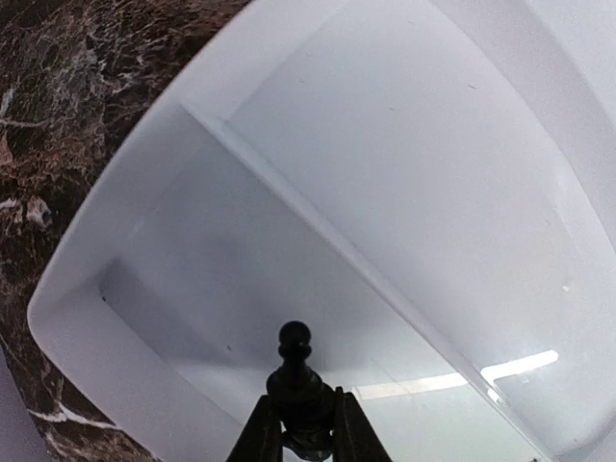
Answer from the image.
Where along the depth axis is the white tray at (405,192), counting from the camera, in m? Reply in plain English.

The picture puts the white tray at (405,192) at a depth of 0.097 m.

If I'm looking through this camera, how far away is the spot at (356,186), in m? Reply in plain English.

The z-distance from the camera to the spot at (356,186) is 0.097 m.

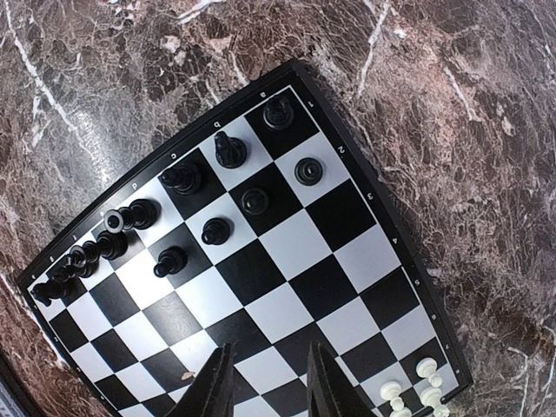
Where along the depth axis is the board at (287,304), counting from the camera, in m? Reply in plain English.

The picture puts the board at (287,304) at a depth of 0.175 m.

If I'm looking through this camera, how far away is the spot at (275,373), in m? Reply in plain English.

The z-distance from the camera to the spot at (275,373) is 0.180 m.

